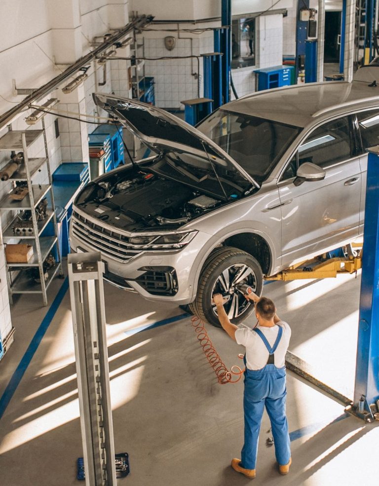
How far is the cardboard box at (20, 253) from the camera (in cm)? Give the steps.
Endpoints: (5, 253), (33, 253)
Real size ≈ 27.8 cm
Size in the image = 33 - 5 = 28 px
Focal length ≈ 620 px
Distance = focal length * real size / size in the image = 620 * 27.8 / 28 = 615.6 cm
